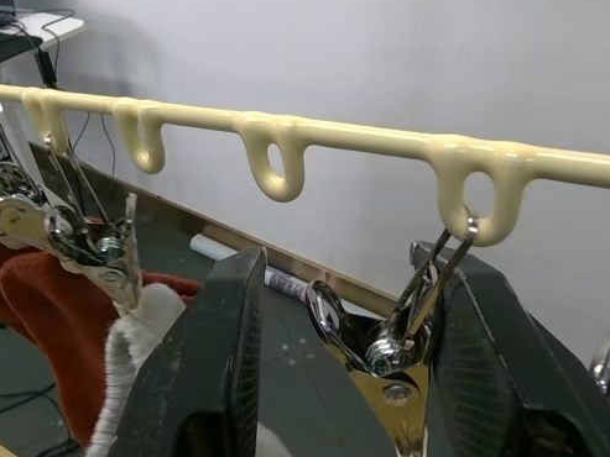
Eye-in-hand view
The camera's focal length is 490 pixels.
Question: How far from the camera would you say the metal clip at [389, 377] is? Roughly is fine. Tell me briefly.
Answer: Looking through the camera, the metal clip at [389, 377] is about 94 millimeters away.

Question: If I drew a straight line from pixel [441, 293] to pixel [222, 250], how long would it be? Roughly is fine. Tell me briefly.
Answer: The vector from pixel [441, 293] to pixel [222, 250] has a length of 1199 millimeters.

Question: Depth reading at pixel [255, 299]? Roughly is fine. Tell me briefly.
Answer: Pixel [255, 299] has a depth from the camera of 84 millimeters.

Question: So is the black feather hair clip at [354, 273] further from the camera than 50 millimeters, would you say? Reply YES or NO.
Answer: I can't answer that: there isn't a black feather hair clip in the photo.

